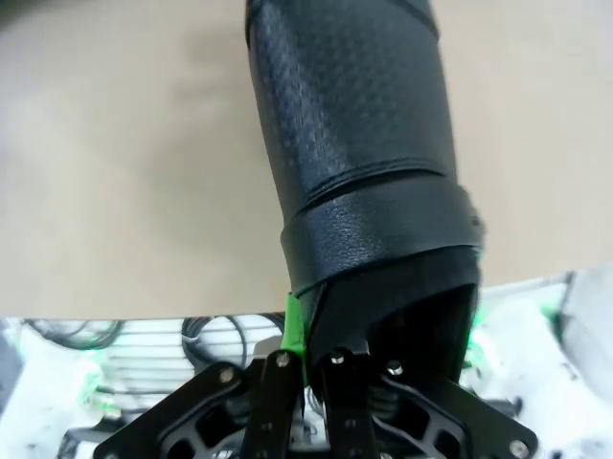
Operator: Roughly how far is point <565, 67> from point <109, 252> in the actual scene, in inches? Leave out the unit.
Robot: 17
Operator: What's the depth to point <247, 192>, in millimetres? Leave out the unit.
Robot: 249
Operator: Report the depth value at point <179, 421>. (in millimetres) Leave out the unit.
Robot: 80
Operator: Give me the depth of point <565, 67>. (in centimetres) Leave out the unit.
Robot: 21
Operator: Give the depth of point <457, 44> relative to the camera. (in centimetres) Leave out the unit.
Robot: 21
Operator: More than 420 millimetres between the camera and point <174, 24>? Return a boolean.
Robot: False
